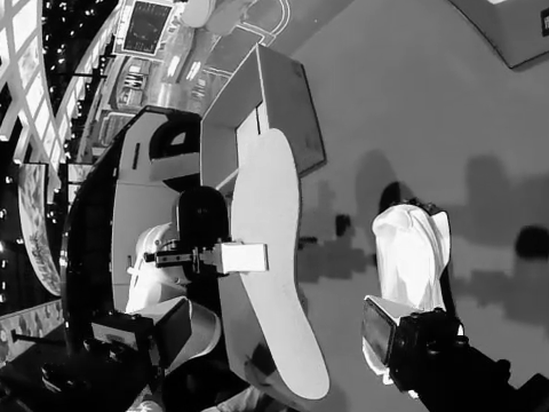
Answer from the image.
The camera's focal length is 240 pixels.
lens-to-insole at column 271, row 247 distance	193 millimeters
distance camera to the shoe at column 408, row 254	251 millimeters
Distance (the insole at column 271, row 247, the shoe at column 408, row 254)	173 millimeters
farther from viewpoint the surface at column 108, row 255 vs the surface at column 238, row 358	the surface at column 108, row 255
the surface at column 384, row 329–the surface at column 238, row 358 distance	874 millimeters
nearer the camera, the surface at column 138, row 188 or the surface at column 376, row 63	the surface at column 376, row 63
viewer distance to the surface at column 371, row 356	193 millimeters
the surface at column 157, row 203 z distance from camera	2395 millimeters
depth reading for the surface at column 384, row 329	79 millimeters
